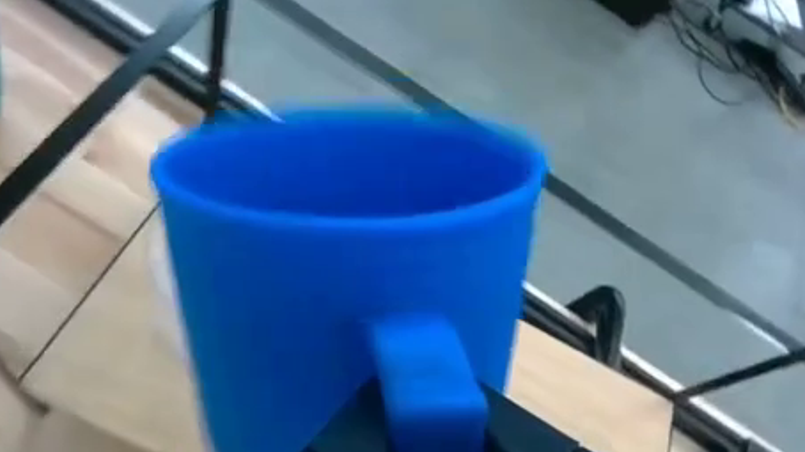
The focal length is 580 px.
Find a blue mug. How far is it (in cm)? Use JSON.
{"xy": [304, 245], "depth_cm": 9.7}
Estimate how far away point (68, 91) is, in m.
0.444
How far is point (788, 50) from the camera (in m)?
2.614
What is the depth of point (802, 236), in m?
2.227
